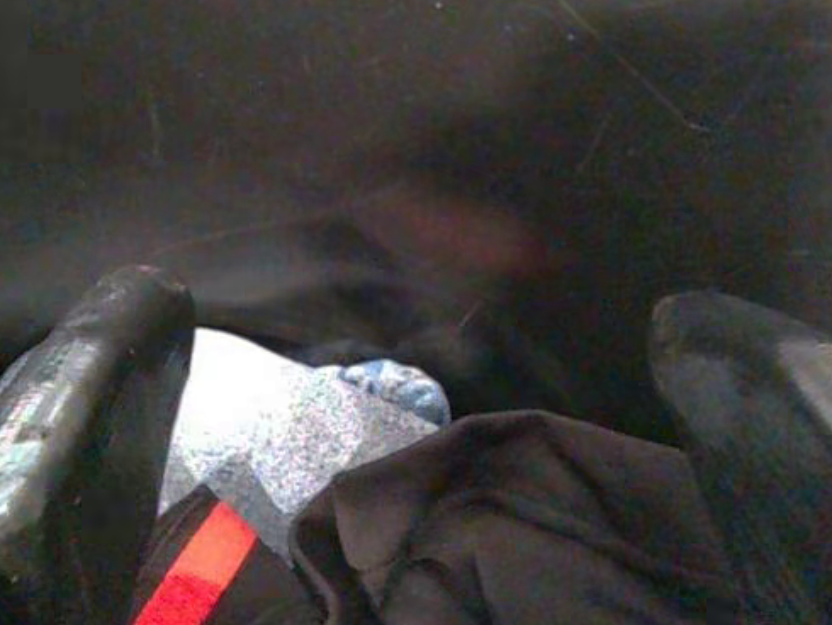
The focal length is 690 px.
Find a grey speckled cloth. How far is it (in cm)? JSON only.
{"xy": [269, 427], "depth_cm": 21.2}
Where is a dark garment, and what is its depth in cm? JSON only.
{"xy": [520, 529], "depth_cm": 16.6}
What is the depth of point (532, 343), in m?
0.190
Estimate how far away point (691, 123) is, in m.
0.132
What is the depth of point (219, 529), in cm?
19.0
